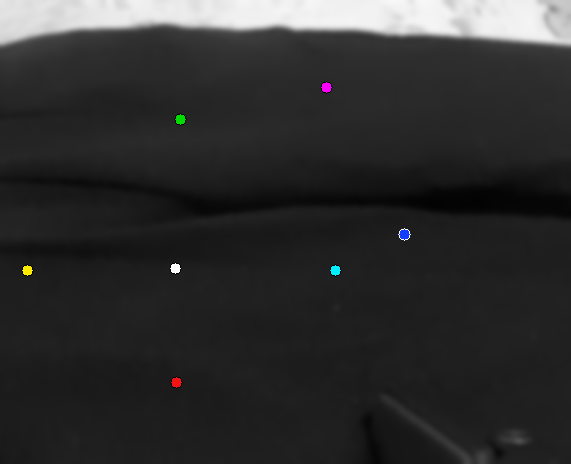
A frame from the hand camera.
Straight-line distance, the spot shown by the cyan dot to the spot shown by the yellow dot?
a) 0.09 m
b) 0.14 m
a

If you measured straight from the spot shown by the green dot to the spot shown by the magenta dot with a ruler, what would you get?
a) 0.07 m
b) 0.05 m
a

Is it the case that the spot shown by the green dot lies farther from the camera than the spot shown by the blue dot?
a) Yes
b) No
a

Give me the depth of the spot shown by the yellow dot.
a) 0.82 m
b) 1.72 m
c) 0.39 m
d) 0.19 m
d

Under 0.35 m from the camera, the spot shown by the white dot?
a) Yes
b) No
a

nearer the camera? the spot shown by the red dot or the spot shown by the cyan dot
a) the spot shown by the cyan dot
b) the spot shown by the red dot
b

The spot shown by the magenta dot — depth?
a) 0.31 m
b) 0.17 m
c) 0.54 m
a

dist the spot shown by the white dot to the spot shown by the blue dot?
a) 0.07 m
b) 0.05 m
a

